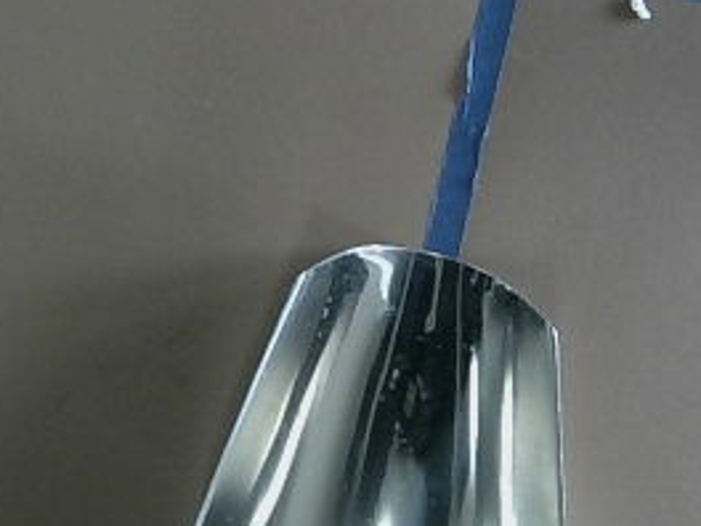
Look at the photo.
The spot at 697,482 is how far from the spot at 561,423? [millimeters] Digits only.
41
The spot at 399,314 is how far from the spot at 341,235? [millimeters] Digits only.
30
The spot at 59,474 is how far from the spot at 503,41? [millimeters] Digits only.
171
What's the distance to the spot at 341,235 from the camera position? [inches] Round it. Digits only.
13
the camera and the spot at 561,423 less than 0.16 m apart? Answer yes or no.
no
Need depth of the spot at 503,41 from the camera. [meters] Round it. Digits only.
0.34
